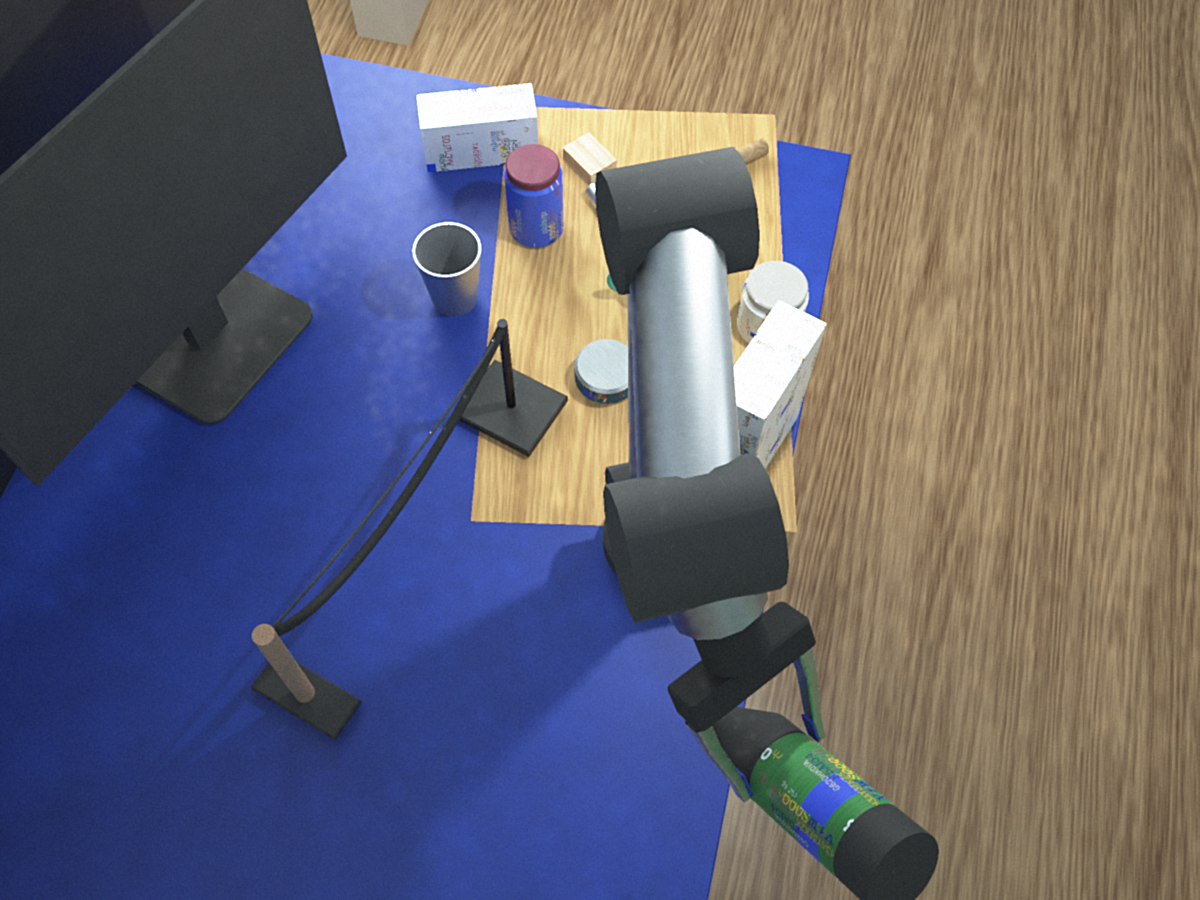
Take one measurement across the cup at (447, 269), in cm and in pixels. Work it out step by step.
True size ~ 12.1 cm
Opposite edges: (447, 223), (447, 314)
Apparent size = 314 - 223 = 91 px
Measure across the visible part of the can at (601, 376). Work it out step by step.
True size ~ 8.8 cm
Opposite edges: (601, 339), (601, 403)
Apparent size = 403 - 339 = 64 px
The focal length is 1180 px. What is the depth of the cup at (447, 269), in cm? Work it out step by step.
Distance = focal length * true size / apparent size = 1180 * 12.1 / 91 = 156.9 cm
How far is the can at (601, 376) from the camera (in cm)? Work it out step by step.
Distance = focal length * true size / apparent size = 1180 * 8.8 / 64 = 162.2 cm
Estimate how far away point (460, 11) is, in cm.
283.8
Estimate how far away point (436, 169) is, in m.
1.74
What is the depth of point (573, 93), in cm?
271.4
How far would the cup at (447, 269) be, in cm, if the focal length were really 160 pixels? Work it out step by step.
Distance = focal length * true size / apparent size = 160 * 12.1 / 91 = 21.3 cm
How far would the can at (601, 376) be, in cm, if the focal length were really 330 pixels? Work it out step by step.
Distance = focal length * true size / apparent size = 330 * 8.8 / 64 = 45.4 cm
